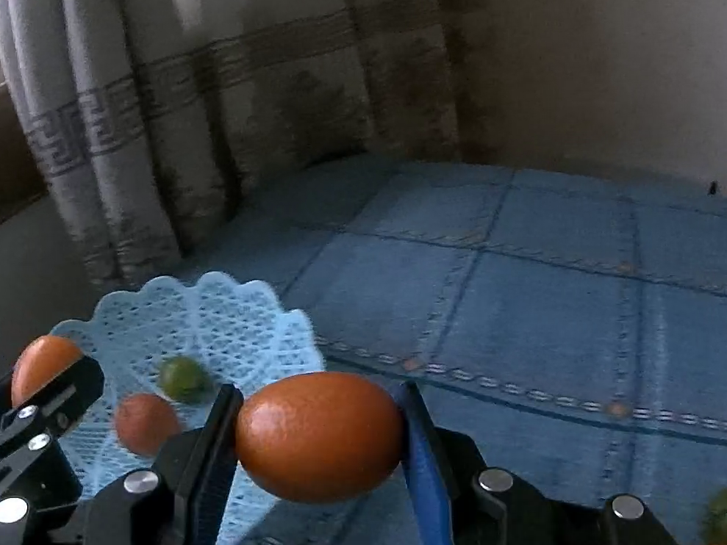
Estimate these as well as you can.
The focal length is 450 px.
### Excluding the object nearer the right edge of the view, which one remains, the egg-shaped orange seen at (316, 436) or the green fruit seen at (181, 377)?
The green fruit

### The gripper is over the green fruit seen at (181, 377) and must go to the egg-shaped orange seen at (316, 436). Which way across the image should it move, right or left?
Right

### If depth keying removed only the more distant of the egg-shaped orange seen at (316, 436) and the green fruit seen at (181, 377), would the green fruit seen at (181, 377) disappear from the picture?
Yes

### Leaving out the nearer of the egg-shaped orange seen at (316, 436) and the green fruit seen at (181, 377) to the camera, is the egg-shaped orange seen at (316, 436) the one left?
No

